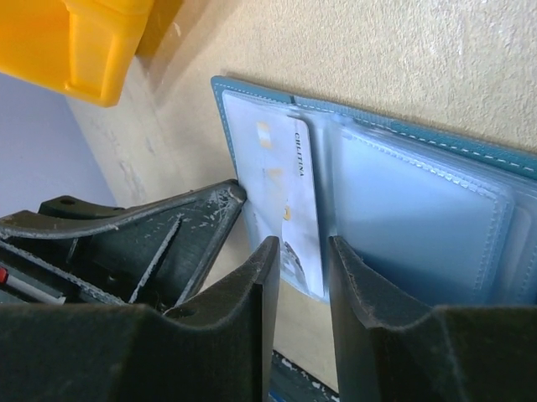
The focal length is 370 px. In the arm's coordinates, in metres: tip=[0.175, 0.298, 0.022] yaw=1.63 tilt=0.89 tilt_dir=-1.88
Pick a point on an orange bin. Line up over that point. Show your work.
Orange bin: pixel (59, 43)
Going straight down, the gripper lands at: (316, 237)
Gap right in the picture: about -0.195 m
Gap up in the picture: about 0.054 m
Picture right, in the arm's axes = (cos(yaw), sin(yaw)) = (cos(1.63), sin(1.63)) = (-0.059, 0.998)
Picture up, in the arm's axes = (-sin(yaw), cos(yaw)) = (-0.998, -0.059)
Move = gap right * picture right + gap up * picture up = -0.195 * (-0.059, 0.998) + 0.054 * (-0.998, -0.059) = (-0.042, -0.198) m
Target = tip + move = (0.175, 0.298) + (-0.042, -0.198) = (0.133, 0.100) m
Distance to move = sqrt((-0.042)^2 + (-0.198)^2) = 0.202 m
Lined up already (within 0.02 m)? 0.202 >= 0.02, so no
